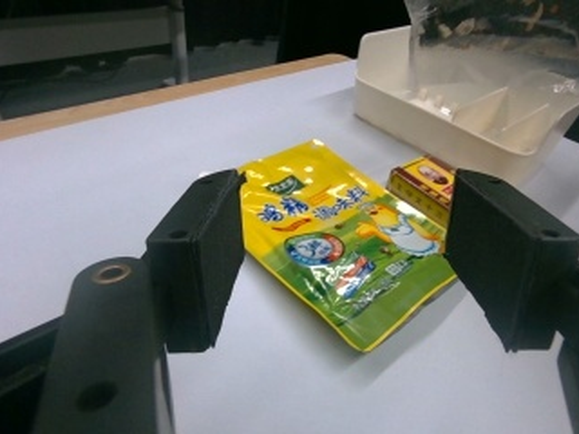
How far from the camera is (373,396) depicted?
0.717 feet

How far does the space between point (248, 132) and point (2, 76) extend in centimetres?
188.0

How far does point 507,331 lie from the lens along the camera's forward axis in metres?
0.080

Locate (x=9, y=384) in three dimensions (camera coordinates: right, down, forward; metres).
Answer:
(-0.044, 0.027, 0.066)

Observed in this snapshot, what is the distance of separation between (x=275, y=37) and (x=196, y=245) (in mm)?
2903

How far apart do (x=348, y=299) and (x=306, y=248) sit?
0.052 metres

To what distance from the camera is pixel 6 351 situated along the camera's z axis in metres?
0.068

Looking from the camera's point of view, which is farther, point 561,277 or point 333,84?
point 333,84

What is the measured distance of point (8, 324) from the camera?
0.235 m

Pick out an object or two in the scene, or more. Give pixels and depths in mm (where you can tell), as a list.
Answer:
- white tray (444, 116)
- flat yellow pouch (337, 245): 281 mm

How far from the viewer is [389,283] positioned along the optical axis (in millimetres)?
251

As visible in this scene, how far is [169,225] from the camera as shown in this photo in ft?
0.271

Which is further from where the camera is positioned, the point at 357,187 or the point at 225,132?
the point at 225,132

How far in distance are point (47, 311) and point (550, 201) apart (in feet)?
1.469

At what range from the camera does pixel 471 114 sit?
42.4 centimetres

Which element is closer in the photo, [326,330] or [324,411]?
[324,411]

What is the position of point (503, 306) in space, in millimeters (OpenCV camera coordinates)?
(47, 20, 82)

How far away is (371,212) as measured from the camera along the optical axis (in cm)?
31.8
